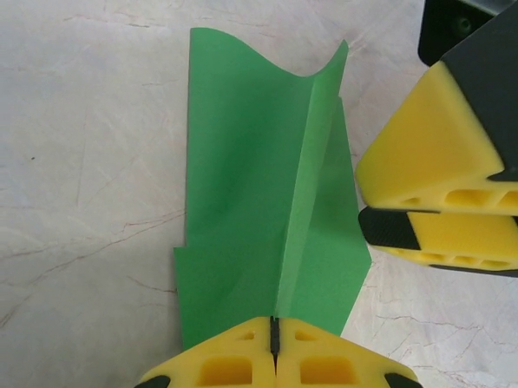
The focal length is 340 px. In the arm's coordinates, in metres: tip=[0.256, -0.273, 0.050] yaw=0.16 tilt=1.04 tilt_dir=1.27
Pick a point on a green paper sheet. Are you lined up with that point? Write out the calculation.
Green paper sheet: pixel (276, 247)
Spot straight below the gripper: (217, 344)
Offset right in the image ≈ 0.019 m
Offset up in the image ≈ 0.036 m
Image right, in the arm's axes = (cos(yaw), sin(yaw)) = (cos(0.16), sin(0.16)) = (0.987, 0.159)
Image up, in the arm's axes = (-sin(yaw), cos(yaw)) = (-0.159, 0.987)
Move = offset right × image right + offset up × image up = 0.019 × (0.987, 0.159) + 0.036 × (-0.159, 0.987) = (0.013, 0.039) m
New position = tip + move = (0.256, -0.273) + (0.013, 0.039) = (0.269, -0.234) m
Distance to move = √(0.013² + 0.039²) = 0.041 m
Lined up (within 0.02 m)? 0.041 ≥ 0.02, so no
